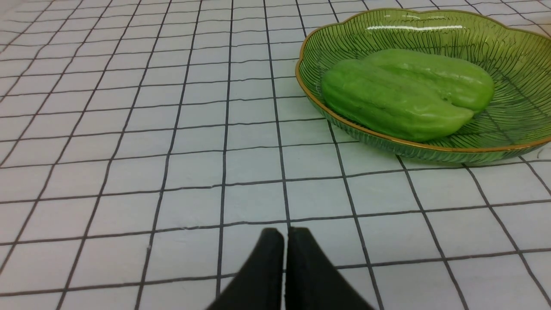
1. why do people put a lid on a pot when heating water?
a lid keeps the heat in, so the water boils faster.
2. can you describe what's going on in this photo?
a leaf-like dish holding some lumpy produce sits on a tiled surface near the top right. the dark tips of a gripper poke in at the bottom, and most of the tiled area is empty.
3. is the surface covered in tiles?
yes, it's tiled
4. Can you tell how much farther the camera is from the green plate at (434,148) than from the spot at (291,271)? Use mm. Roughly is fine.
180 mm.
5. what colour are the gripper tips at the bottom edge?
the gripper tips are black.
